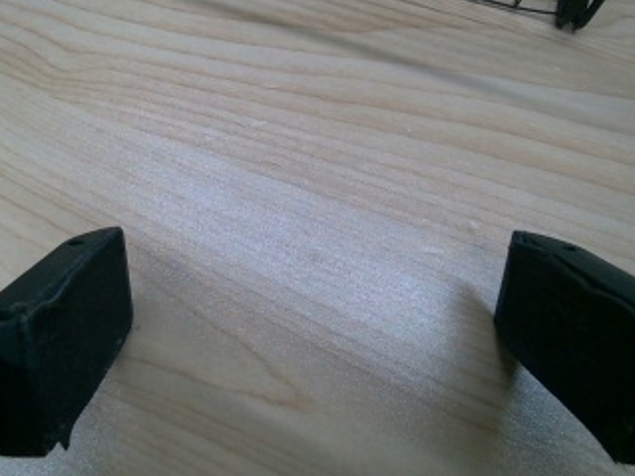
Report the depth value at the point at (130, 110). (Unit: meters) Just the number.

0.123

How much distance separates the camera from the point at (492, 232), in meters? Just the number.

0.115

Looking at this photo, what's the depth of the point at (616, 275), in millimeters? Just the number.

74

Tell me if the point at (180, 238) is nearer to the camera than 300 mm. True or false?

true

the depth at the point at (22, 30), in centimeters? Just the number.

13.5

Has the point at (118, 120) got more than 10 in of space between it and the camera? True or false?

false

